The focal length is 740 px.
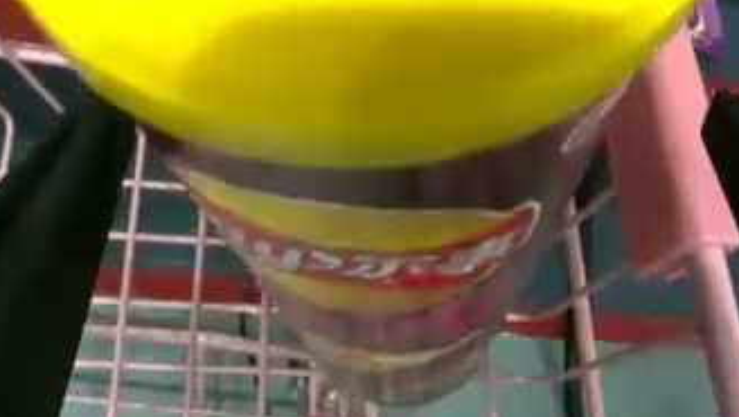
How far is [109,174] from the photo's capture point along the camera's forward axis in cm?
11.0

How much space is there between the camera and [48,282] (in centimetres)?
9.2

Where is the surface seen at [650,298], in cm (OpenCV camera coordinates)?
(31.2, 9.9, 82.3)

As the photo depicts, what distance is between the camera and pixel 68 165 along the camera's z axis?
10.1cm

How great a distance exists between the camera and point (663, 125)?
160mm

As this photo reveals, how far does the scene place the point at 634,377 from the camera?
0.865 m

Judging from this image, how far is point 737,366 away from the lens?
14.8 centimetres

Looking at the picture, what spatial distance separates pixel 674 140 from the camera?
0.158m

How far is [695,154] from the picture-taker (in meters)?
0.156

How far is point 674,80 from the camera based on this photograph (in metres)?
0.162

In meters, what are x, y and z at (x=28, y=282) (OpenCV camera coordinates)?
(-0.040, 0.009, 0.086)
